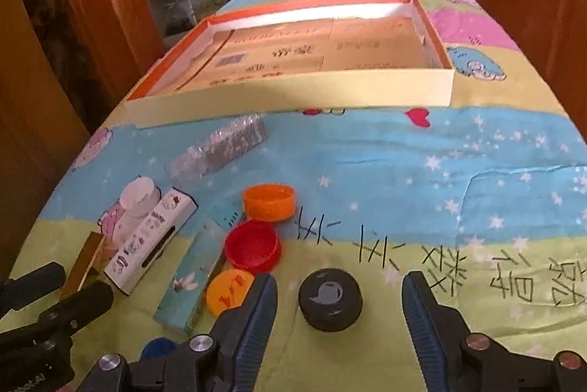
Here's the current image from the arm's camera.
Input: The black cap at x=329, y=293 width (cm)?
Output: approx. 2.9cm
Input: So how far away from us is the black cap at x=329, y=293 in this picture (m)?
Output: approx. 0.142m
